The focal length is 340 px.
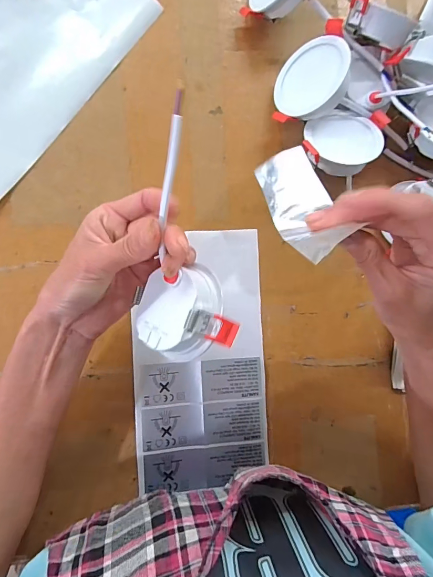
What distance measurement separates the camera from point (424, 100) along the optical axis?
0.351 metres

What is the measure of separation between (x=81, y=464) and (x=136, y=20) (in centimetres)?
42.8

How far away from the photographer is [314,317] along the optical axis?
1.151 feet

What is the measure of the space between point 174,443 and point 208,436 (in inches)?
1.32

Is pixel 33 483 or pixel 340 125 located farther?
pixel 340 125

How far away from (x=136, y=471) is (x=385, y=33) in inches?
18.68

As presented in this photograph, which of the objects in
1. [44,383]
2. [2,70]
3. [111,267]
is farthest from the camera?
[2,70]

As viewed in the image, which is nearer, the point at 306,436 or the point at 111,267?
the point at 111,267

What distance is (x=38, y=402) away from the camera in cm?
25.4

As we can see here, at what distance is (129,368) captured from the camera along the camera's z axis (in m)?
0.325

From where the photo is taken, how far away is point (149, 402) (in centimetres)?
32.5

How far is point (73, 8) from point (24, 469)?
0.408 metres

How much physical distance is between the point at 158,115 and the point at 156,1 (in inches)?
4.34

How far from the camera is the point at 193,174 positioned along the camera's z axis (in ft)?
1.093

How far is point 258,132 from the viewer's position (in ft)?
1.132

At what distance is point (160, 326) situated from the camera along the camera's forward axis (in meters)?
0.235

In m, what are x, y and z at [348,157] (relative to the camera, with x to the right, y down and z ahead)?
(0.120, -0.119, 0.310)

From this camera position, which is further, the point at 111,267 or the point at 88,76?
the point at 88,76

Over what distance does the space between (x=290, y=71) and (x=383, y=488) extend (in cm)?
43.3

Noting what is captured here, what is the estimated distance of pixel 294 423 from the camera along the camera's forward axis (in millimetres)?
348

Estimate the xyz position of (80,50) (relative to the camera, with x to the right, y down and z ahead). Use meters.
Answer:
(-0.129, -0.225, 0.320)

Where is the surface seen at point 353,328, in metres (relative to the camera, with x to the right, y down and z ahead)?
(0.143, 0.042, 0.354)

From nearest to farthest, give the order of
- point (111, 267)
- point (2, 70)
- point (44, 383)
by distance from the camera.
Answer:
point (111, 267) < point (44, 383) < point (2, 70)
